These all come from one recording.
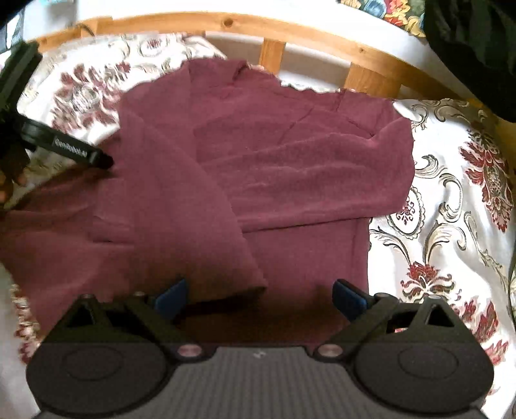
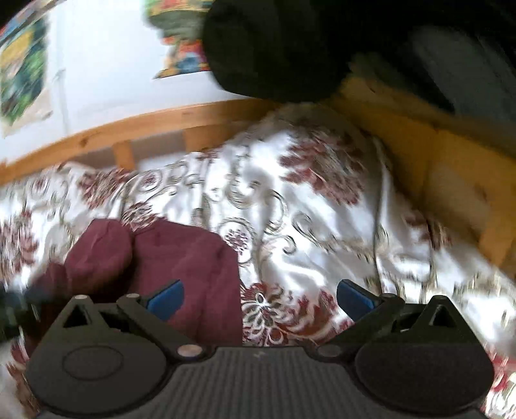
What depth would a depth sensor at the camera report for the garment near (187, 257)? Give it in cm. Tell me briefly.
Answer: 31.8 centimetres from the camera.
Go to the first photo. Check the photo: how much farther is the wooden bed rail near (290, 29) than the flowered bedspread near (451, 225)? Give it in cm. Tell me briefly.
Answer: 14.6 centimetres.
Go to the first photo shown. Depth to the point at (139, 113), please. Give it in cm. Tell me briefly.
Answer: Depth: 28.5 centimetres.
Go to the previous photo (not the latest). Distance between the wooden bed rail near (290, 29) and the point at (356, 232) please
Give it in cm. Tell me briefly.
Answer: Around 43.0 centimetres, point to point.
